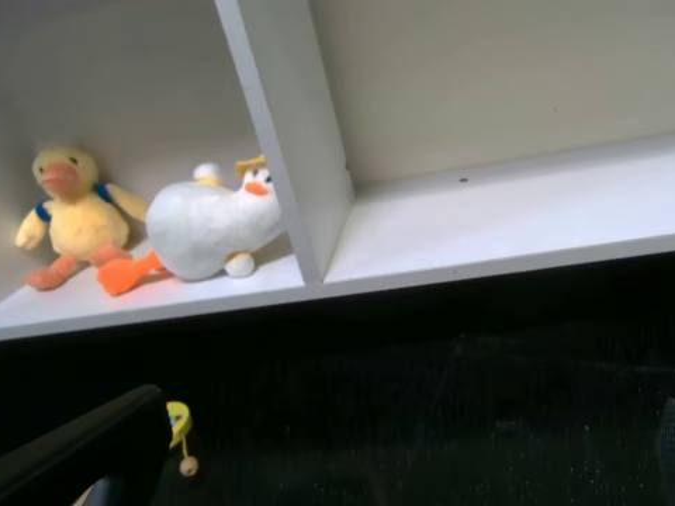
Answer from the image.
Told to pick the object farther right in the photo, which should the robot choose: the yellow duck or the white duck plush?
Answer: The white duck plush.
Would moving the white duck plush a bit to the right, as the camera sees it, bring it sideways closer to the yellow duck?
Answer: No.
